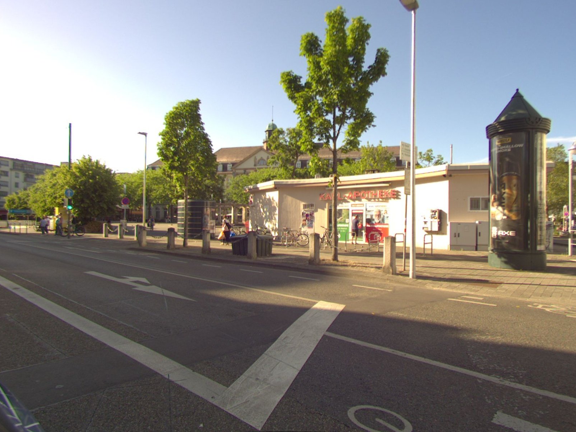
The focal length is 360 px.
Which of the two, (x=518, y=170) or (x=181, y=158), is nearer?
(x=518, y=170)

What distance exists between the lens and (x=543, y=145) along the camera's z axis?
10.6m

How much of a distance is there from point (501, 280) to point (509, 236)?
273 centimetres

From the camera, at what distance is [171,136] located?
54.9 ft

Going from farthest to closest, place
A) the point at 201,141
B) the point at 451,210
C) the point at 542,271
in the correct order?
1. the point at 201,141
2. the point at 451,210
3. the point at 542,271

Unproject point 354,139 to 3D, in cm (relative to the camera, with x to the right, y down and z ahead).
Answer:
(224, -253, 1213)

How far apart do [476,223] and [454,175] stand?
2.44 metres

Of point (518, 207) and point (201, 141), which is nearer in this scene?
point (518, 207)

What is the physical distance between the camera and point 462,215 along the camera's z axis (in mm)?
17165

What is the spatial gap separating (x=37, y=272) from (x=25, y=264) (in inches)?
87.7

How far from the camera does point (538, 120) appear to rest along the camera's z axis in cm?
1048

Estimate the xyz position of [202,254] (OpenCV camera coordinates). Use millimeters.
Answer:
(-3472, 1512, 14554)

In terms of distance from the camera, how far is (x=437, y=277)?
9.29 meters

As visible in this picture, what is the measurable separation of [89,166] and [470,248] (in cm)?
3477

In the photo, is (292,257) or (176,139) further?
(176,139)

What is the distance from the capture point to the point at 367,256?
13.6m

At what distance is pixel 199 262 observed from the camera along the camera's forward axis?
12.6 meters

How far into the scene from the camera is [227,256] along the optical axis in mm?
13796

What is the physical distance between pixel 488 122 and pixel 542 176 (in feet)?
7.19

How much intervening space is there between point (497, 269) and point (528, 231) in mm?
1513

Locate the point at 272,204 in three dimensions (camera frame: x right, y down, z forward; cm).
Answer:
(-108, -81, 2547)

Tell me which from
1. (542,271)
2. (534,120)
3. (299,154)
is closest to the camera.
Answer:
(542,271)

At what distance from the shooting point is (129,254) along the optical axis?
15.1 meters
